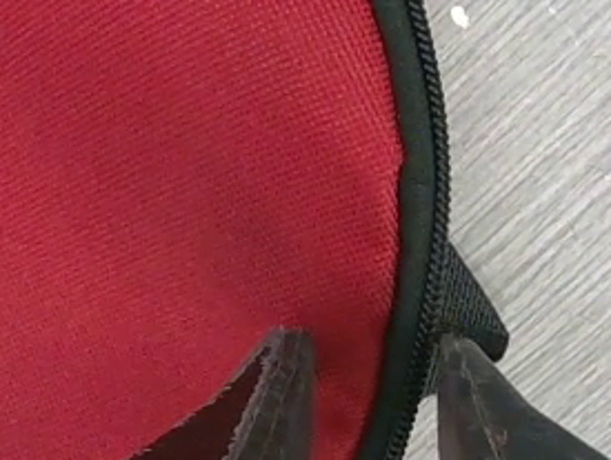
- How far back from the lens is the spot at 192,383? Tell me briefly.
- About 20.1 cm.
- Estimate the distance that separates the spot at 267,418 and the spot at 594,156. Tell me briefly.
- Around 15.4 cm, point to point.
- Let me know how far beyond the spot at 267,418 the spot at 267,23 sits along the viewing direction. Tell me briefly.
- Roughly 6.1 cm farther from the camera.
